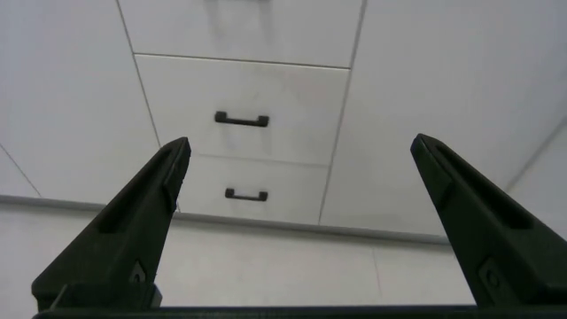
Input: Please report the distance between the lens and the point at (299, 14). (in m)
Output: 0.439
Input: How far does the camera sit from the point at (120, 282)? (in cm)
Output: 7.2
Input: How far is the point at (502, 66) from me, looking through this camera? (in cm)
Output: 47.4
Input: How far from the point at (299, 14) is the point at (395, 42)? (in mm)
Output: 155
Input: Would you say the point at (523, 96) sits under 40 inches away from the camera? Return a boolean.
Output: True
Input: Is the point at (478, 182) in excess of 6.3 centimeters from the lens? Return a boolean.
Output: True
